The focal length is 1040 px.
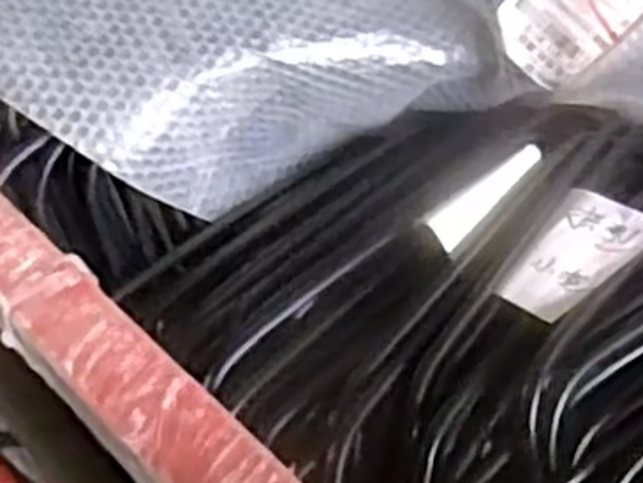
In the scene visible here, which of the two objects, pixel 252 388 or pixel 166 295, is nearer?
pixel 252 388

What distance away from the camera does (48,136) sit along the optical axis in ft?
2.27

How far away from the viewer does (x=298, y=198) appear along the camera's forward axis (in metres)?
0.76

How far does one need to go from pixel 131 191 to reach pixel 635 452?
1.203 feet

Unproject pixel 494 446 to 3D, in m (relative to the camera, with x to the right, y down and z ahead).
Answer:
(0.089, 0.106, 0.528)

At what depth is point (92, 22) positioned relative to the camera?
690 mm

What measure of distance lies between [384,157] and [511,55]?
0.401ft

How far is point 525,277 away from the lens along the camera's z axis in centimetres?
59.0

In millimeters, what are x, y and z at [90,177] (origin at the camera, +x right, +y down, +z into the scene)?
(-146, -41, 695)

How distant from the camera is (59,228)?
0.70m

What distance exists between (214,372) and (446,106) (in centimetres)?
29.5

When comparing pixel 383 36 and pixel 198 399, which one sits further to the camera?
pixel 383 36

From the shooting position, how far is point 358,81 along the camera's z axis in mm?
728

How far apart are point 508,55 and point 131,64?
251 millimetres

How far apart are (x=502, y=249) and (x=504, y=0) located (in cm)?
19.3

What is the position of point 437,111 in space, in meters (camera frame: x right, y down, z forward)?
(0.088, -0.097, 0.784)

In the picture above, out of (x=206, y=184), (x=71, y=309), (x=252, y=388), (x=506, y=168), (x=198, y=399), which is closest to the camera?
(x=198, y=399)

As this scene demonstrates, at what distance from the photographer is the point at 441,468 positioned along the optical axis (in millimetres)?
520

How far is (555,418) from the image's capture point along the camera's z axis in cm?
53.3

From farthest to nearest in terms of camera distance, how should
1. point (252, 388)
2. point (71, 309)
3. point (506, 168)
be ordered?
point (506, 168)
point (252, 388)
point (71, 309)

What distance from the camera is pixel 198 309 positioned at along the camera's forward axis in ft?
2.18

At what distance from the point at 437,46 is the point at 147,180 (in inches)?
8.67

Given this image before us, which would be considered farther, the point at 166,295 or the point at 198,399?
the point at 166,295
